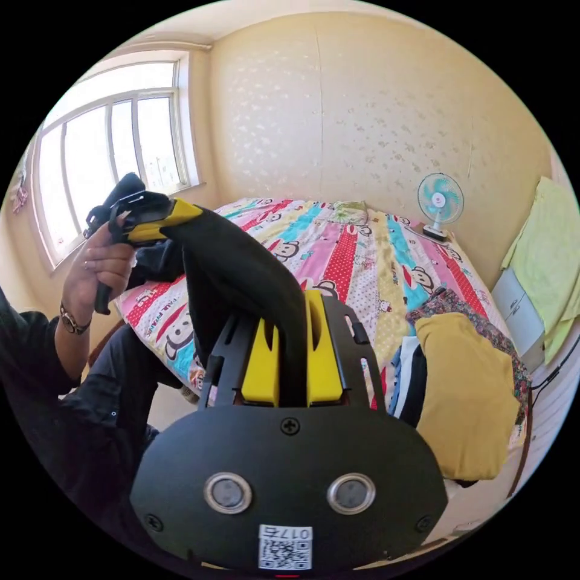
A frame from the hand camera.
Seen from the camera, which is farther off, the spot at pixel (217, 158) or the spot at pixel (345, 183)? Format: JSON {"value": "spot at pixel (217, 158)"}
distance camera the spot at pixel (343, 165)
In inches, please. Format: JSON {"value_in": 46.4}
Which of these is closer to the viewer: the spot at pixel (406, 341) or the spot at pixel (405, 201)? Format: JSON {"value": "spot at pixel (406, 341)"}
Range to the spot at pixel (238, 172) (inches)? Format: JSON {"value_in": 64.2}
